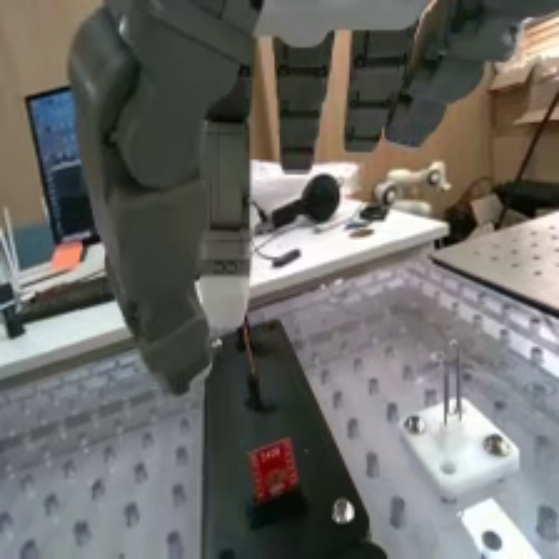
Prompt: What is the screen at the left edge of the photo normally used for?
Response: Displaying images from a computer

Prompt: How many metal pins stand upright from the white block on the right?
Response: Two metal pins stand upright from the white block.

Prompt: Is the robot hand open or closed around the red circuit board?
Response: The hand is open and is not closed around the red board.

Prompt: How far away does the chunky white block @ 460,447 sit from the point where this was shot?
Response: 0.158 meters or so.

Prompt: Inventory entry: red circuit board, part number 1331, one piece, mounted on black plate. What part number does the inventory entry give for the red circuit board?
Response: Part number 1331

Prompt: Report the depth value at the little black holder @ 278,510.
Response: It's 0.147 meters away.

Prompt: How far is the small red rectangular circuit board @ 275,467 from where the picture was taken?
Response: Somewhere near 0.150 meters.

